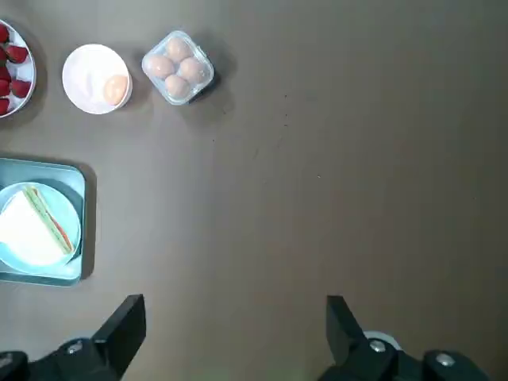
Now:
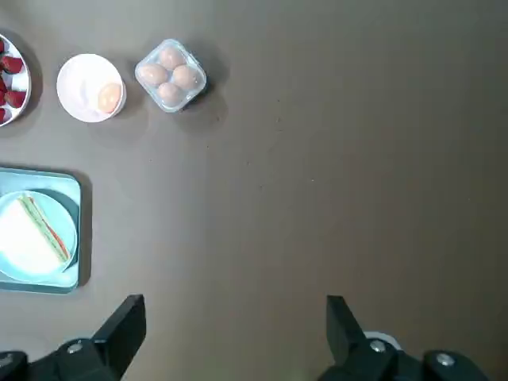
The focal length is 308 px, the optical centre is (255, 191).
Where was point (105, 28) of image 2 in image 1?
[112, 19]
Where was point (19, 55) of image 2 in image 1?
[24, 45]
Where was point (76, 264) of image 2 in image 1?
[79, 257]
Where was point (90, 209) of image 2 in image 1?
[95, 201]
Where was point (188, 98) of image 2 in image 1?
[195, 91]
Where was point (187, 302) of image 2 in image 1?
[190, 296]
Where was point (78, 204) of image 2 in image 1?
[82, 196]
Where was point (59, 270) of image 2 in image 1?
[63, 262]
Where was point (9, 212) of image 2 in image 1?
[13, 203]
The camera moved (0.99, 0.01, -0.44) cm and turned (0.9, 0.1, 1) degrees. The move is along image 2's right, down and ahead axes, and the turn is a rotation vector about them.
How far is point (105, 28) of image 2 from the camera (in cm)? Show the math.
Same point in image 1: (112, 19)
Lens distortion: small
Corrected for the turn = (112, 19) rotated by (-0.9, -0.1, -1) degrees = (110, 28)
Shift in x = 110 - 105 = 5 px, too small to triangulate
Estimated depth ≈ 58.0 cm
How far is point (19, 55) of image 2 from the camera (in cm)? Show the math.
Same point in image 1: (24, 45)
Lens distortion: small
Corrected for the turn = (24, 45) rotated by (-0.9, -0.1, -1) degrees = (22, 55)
Shift in x = 22 - 19 = 3 px, too small to triangulate
Estimated depth ≈ 57.1 cm
